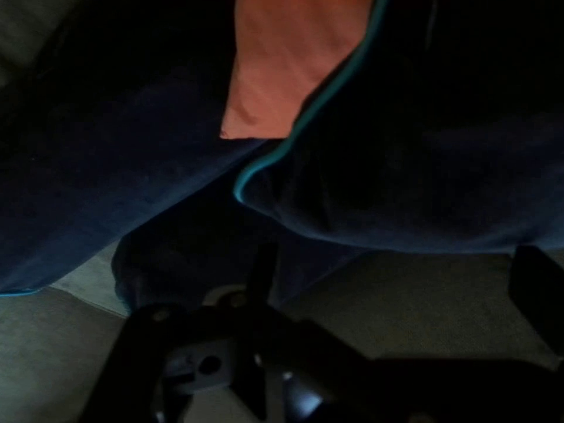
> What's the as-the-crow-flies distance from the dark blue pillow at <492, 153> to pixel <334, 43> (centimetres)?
15 cm
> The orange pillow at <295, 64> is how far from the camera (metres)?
0.26 m
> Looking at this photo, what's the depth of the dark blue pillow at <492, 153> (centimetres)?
12 cm
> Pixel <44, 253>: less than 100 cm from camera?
Yes
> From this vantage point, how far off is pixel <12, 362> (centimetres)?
80 cm
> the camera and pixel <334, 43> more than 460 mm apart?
No
